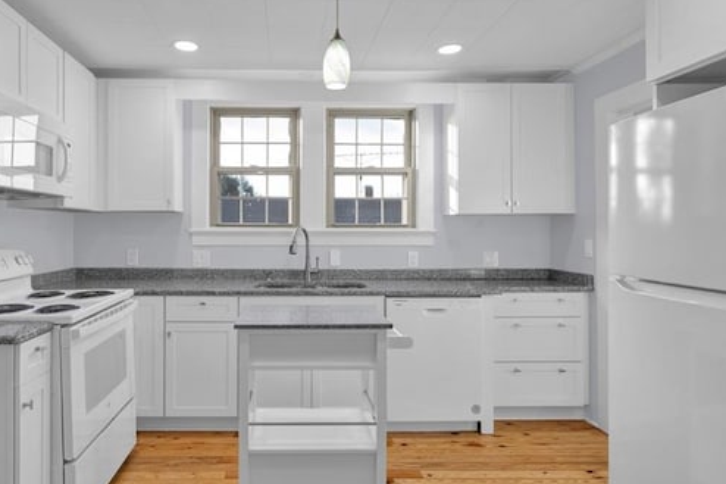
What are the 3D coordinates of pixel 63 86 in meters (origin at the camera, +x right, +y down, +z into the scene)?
(-1.71, -0.89, 2.94)

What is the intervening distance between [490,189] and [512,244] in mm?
561

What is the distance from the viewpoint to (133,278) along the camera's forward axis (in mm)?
3865

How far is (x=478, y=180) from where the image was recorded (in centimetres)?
390

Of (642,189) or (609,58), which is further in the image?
(609,58)

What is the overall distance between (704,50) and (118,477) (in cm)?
320

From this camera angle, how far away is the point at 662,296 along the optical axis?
5.93ft

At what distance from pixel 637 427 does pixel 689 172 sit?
0.88m

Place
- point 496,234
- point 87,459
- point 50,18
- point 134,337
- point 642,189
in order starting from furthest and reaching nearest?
1. point 496,234
2. point 134,337
3. point 50,18
4. point 87,459
5. point 642,189

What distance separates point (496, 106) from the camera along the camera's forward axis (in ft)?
12.8

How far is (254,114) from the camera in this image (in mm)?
4053

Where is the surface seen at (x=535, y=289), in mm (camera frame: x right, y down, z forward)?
(1134, 310, 3654)

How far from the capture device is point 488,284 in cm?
384

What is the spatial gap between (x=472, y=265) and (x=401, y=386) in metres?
1.20

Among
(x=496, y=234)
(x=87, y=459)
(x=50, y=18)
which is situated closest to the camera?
(x=87, y=459)

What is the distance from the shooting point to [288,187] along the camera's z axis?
412cm

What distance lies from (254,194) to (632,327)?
286cm

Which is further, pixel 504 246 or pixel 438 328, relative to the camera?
pixel 504 246

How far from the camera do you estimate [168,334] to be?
334 centimetres

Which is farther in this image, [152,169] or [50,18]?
[152,169]

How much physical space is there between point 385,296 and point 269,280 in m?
0.97

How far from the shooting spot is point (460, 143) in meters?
3.89

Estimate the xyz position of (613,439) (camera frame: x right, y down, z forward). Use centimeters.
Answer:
(92, 73, 207)
